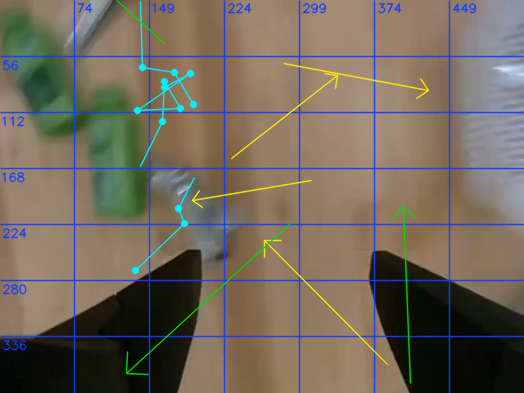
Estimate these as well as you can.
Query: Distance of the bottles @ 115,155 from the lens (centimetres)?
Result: roughly 27.1 cm
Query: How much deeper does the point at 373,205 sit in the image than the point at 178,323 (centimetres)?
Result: roughly 18.9 cm
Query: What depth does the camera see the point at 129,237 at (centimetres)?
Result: roughly 30.0 cm
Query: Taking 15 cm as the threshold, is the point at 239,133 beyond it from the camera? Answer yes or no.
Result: yes
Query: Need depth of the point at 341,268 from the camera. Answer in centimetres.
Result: roughly 27.9 cm
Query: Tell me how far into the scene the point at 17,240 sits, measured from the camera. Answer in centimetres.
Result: roughly 31.4 cm
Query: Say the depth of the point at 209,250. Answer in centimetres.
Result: roughly 29.1 cm
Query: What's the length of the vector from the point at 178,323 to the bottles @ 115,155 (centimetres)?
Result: roughly 21.7 cm
